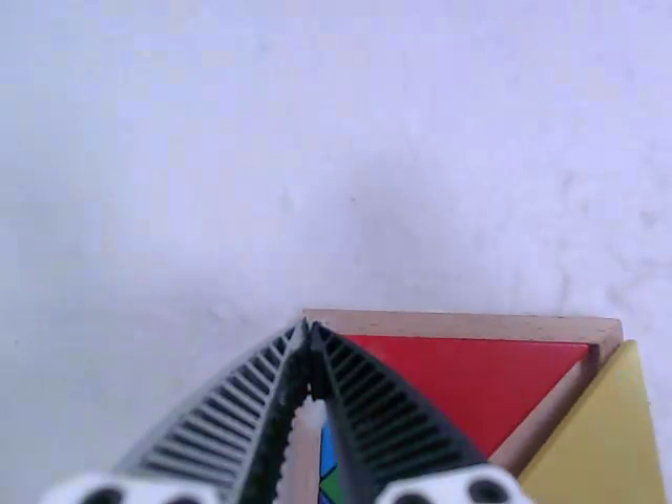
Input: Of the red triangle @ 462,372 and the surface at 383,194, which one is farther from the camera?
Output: Looks like the surface at 383,194.
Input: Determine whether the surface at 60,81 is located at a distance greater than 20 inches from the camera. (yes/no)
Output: no
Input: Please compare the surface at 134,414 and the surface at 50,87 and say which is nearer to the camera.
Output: Looks like the surface at 134,414.
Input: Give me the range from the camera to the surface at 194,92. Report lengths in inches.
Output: Roughly 8.3 inches.
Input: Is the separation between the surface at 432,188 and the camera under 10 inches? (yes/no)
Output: yes
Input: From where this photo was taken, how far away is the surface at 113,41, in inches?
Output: It's roughly 8.7 inches from the lens.
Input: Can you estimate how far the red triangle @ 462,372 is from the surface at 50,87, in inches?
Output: They're about 8.5 inches apart.
